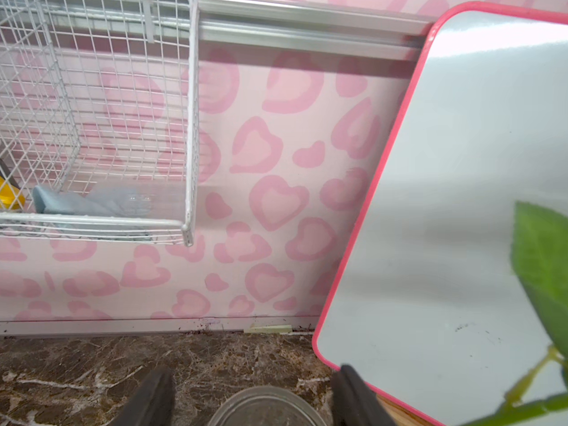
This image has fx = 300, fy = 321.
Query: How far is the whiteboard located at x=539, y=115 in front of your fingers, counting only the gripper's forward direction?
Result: approx. 17.3 centimetres
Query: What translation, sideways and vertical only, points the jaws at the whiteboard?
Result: right 21.9 centimetres, then up 4.8 centimetres
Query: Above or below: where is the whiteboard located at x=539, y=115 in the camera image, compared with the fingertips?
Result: above
